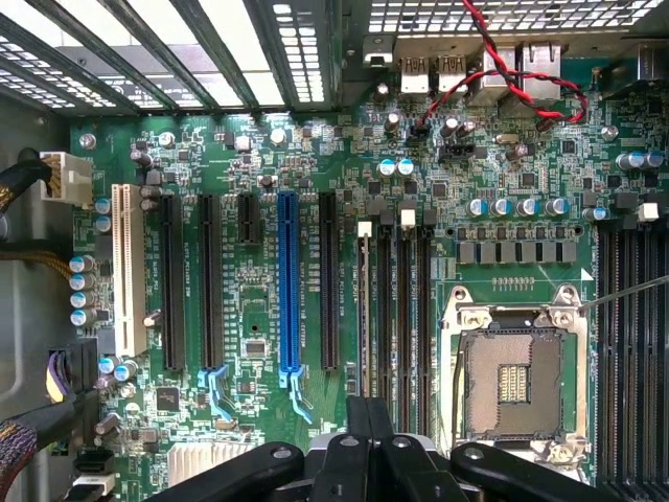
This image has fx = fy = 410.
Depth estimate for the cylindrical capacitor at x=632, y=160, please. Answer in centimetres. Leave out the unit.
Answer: 20.2
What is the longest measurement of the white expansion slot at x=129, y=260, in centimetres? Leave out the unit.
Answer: 8.5
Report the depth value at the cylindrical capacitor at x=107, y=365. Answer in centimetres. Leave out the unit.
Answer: 21.0
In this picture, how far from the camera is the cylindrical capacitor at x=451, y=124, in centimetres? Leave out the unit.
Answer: 20.0
